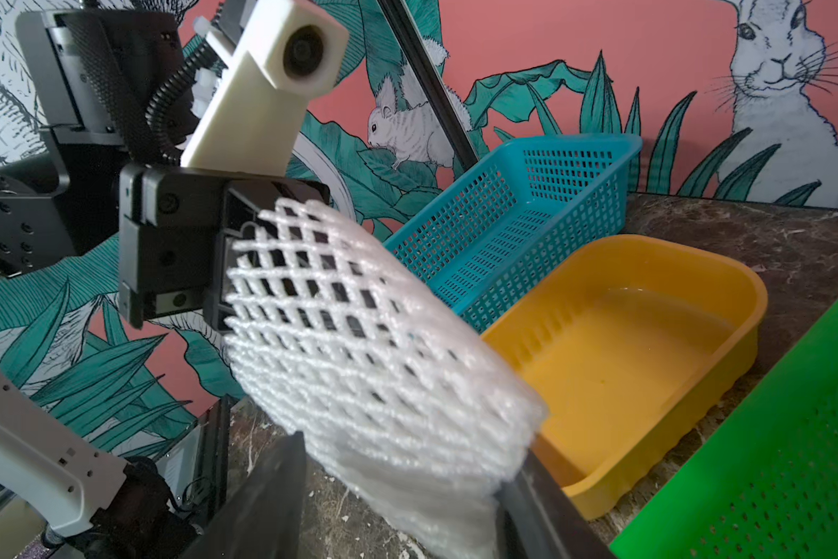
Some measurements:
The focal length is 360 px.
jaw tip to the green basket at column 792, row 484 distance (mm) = 236
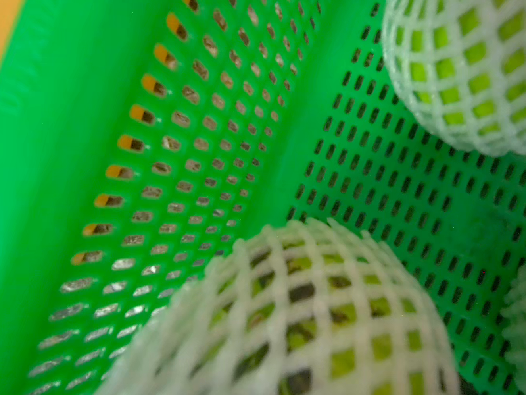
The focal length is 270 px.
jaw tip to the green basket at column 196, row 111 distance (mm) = 81
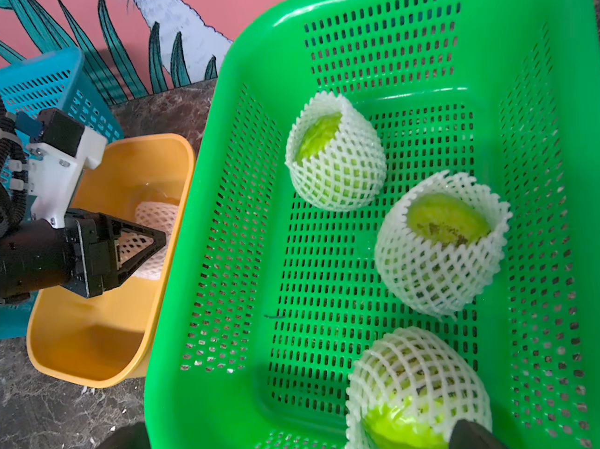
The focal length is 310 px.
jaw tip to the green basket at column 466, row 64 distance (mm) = 325
